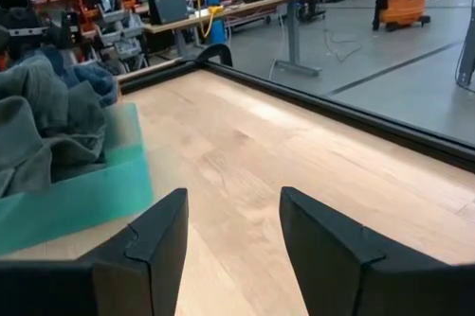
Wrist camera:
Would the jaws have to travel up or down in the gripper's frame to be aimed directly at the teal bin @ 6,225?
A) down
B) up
A) down
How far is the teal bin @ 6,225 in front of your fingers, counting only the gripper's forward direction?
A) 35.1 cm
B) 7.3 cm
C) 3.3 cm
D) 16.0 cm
D) 16.0 cm
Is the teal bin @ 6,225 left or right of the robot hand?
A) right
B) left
B) left
